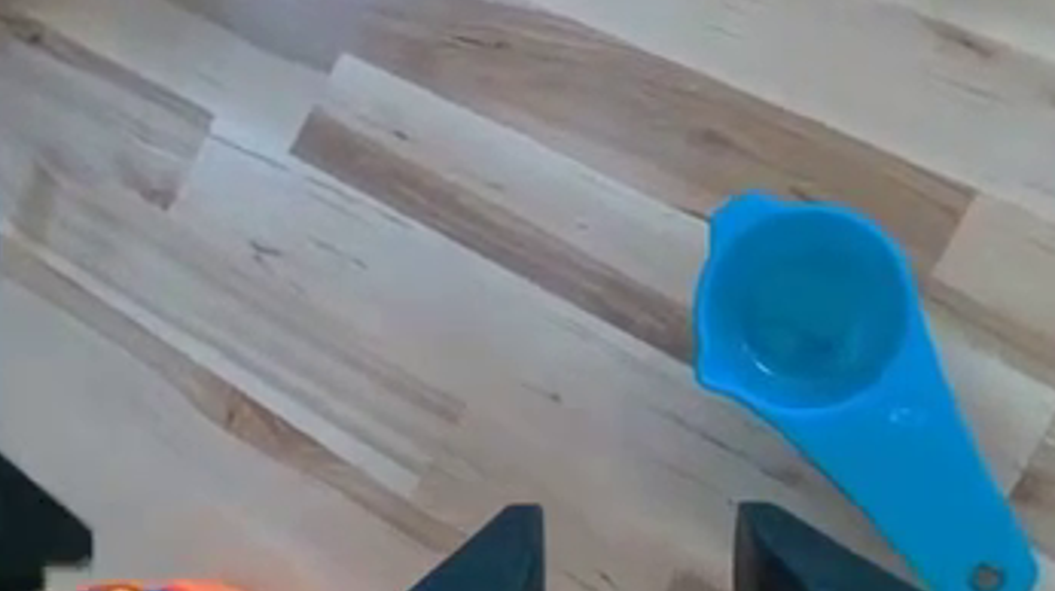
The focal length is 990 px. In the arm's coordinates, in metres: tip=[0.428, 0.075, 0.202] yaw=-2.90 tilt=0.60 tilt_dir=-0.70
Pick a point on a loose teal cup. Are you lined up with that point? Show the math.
Loose teal cup: pixel (836, 373)
Spot straight below the gripper: (851, 510)
Offset right in the picture ≈ -0.002 m
Offset up in the picture ≈ 0.041 m
Picture right, in the arm's axes = (cos(yaw), sin(yaw)) = (cos(-2.90), sin(-2.90)) = (-0.971, -0.239)
Picture up, in the arm's axes = (-sin(yaw), cos(yaw)) = (0.239, -0.971)
Move = offset right · picture right + offset up · picture up = -0.002 · (-0.971, -0.239) + 0.041 · (0.239, -0.971) = (0.012, -0.039) m
New position = tip + move = (0.428, 0.075) + (0.012, -0.039) = (0.440, 0.036) m
Length of the move = √(0.012² + (-0.039)²) = 0.041 m
Lined up (within 0.02 m)? 0.041 ≥ 0.02, so no
